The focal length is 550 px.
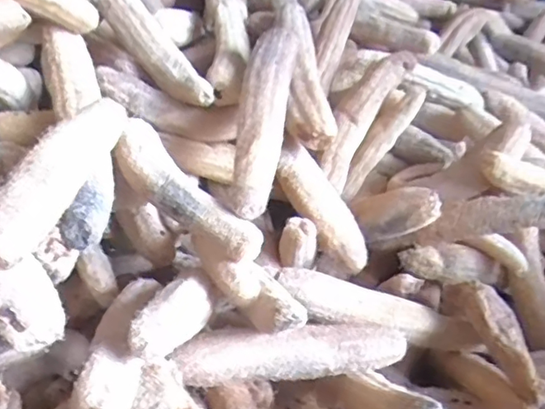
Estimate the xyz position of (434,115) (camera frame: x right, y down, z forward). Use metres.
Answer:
(0.380, -0.209, 1.325)

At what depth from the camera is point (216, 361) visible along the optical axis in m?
0.724

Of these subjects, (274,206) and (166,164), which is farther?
(274,206)

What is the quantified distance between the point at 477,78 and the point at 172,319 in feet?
3.482

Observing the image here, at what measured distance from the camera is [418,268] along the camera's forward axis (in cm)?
104.8

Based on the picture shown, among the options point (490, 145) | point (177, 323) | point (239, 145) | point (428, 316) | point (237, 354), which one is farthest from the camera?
point (490, 145)

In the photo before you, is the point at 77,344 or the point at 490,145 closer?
the point at 77,344

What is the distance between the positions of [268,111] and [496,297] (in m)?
0.465

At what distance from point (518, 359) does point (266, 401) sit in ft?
1.202

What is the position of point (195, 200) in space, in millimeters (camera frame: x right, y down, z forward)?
(-106, -6, 753)

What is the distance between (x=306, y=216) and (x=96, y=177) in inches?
15.74

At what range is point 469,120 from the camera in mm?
1289

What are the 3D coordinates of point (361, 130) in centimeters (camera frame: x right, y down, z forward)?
(17.0, -14.1, 107.7)

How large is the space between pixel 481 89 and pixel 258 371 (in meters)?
0.948

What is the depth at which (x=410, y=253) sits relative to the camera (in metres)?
1.054

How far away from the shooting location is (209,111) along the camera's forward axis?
95.5 centimetres

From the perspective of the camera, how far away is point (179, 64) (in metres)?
0.936

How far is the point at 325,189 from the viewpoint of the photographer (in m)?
1.000

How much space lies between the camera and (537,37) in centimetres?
176.2

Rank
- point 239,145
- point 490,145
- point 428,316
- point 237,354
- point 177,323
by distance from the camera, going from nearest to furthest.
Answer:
point 177,323, point 237,354, point 239,145, point 428,316, point 490,145

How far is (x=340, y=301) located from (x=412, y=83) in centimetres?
62.0

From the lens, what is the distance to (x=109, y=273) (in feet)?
2.851

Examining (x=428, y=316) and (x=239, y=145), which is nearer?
(x=239, y=145)
